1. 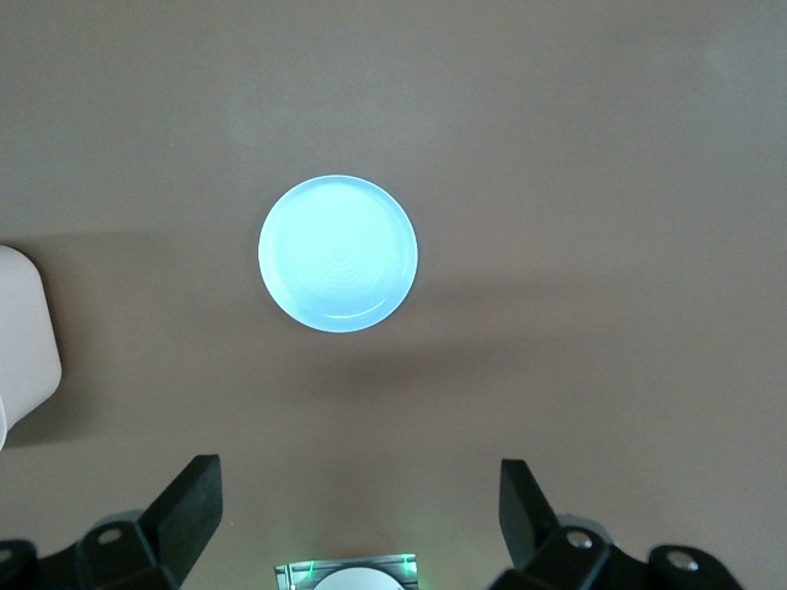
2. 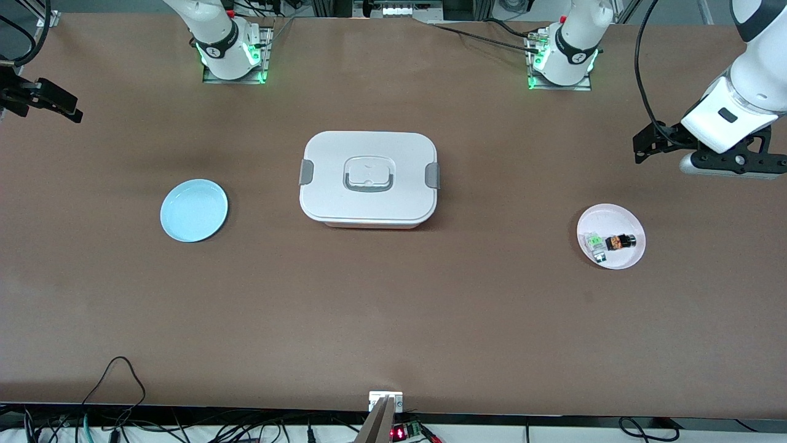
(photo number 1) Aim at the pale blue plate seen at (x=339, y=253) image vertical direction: up
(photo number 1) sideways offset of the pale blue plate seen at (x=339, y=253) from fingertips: 5.4 centimeters left
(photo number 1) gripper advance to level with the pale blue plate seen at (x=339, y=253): 41.5 centimeters
